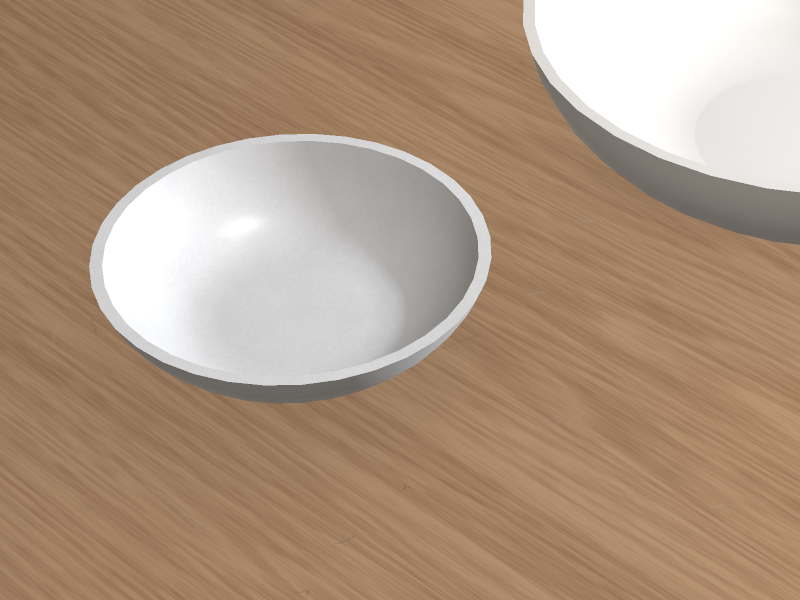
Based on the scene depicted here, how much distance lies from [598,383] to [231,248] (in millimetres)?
99

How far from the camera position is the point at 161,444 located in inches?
20.47

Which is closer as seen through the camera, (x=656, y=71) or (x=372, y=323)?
(x=372, y=323)

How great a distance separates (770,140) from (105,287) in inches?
7.23

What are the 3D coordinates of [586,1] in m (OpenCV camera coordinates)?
(0.050, -0.080, 0.610)

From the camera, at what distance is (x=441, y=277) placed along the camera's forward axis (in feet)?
1.794

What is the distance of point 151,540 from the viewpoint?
0.497 m

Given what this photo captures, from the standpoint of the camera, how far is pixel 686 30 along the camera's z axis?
0.627 meters

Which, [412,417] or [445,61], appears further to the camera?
[445,61]

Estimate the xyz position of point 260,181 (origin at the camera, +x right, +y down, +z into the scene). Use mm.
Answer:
(-35, -30, 570)

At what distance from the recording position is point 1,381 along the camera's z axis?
1.765 feet

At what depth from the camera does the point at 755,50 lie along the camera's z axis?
629 mm

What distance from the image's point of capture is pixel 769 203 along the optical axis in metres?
0.523

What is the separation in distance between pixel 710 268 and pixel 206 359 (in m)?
0.127

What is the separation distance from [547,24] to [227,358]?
127mm

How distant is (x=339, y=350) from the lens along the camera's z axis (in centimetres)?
53.7

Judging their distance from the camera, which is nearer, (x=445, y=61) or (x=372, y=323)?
(x=372, y=323)
